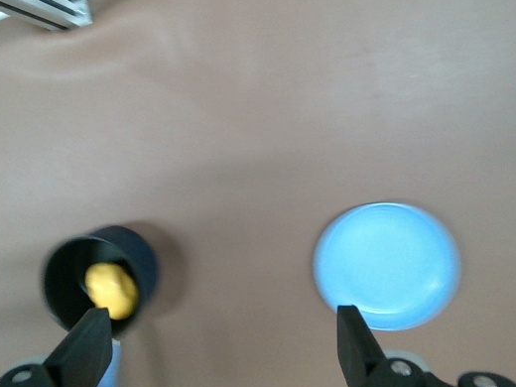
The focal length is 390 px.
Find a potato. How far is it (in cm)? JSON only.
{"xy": [111, 290], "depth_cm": 61.1}
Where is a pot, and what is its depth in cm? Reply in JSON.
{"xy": [139, 256], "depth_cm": 60.2}
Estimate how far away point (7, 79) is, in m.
0.664
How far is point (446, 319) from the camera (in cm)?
58.6
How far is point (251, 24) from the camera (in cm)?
58.1
